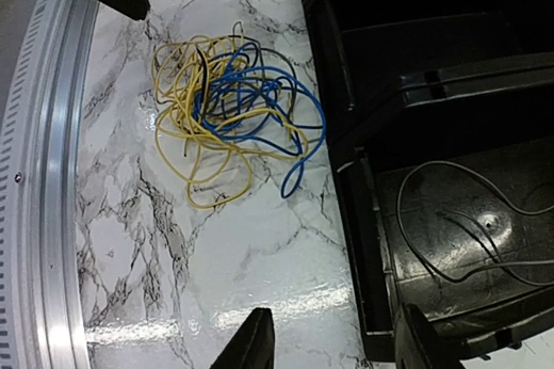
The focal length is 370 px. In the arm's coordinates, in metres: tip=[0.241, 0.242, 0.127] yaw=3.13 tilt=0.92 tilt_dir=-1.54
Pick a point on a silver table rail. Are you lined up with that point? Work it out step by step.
Silver table rail: pixel (43, 205)
Where the gripper would land if lowered vertically: (345, 316)
Error right in the picture ≈ -0.257 m
Error up in the picture ≈ 0.066 m
Picture right, in the arm's axes = (cos(yaw), sin(yaw)) = (cos(3.13), sin(3.13)) = (-1.000, 0.012)
Picture up, in the arm's axes = (-sin(yaw), cos(yaw)) = (-0.012, -1.000)
Move = error right × picture right + error up × picture up = -0.257 × (-1.000, 0.012) + 0.066 × (-0.012, -1.000) = (0.256, -0.069) m
New position = tip + move = (0.241, 0.242) + (0.256, -0.069) = (0.497, 0.173) m
Length of the move = √(0.256² + (-0.069)²) = 0.265 m
Lined up (within 0.02 m)? 0.265 ≥ 0.02, so no
